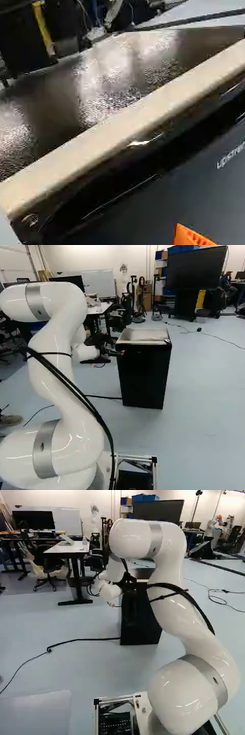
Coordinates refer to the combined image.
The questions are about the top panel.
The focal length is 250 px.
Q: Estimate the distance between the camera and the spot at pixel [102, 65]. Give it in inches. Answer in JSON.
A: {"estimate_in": 18.7}
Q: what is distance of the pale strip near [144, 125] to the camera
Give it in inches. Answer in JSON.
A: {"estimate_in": 9.6}
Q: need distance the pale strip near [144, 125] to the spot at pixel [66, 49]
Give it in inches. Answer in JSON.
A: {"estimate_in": 153.5}
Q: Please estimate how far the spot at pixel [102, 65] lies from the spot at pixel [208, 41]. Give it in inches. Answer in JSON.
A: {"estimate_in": 6.7}
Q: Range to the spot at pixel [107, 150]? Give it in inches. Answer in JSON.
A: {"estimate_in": 8.6}
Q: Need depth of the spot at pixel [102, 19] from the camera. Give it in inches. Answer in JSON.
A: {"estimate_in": 267.6}
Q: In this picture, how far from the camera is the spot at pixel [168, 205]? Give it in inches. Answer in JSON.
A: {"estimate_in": 9.1}
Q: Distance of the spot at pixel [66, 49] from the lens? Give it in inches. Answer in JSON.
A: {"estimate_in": 153.1}
